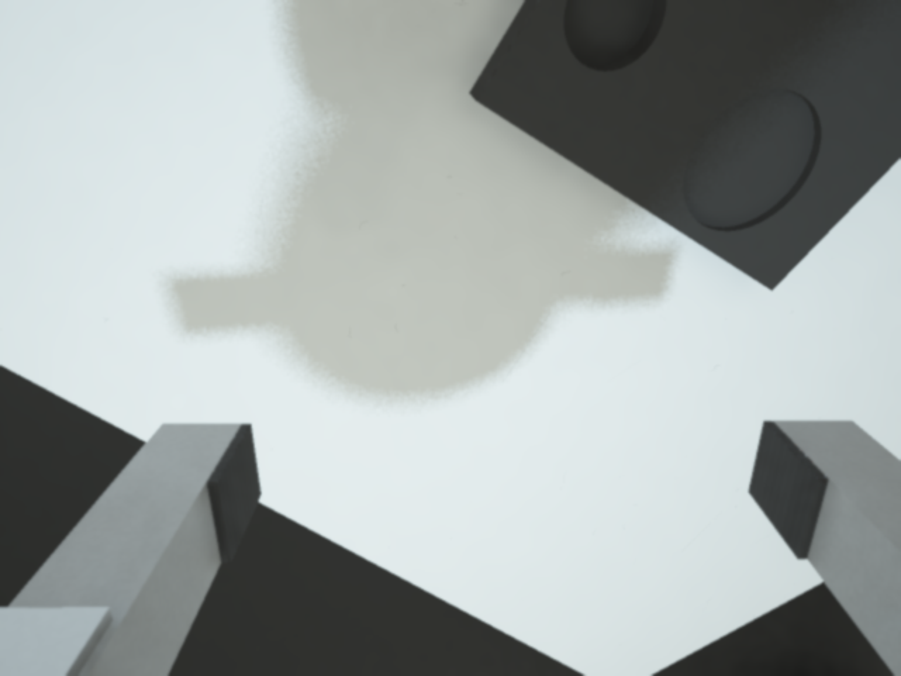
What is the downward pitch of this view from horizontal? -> ~52°
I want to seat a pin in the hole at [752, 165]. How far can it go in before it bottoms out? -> ~0.3 cm
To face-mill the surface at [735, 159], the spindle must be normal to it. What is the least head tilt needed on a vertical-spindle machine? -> ~0°
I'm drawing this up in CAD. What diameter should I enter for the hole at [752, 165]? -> ~4.4 cm
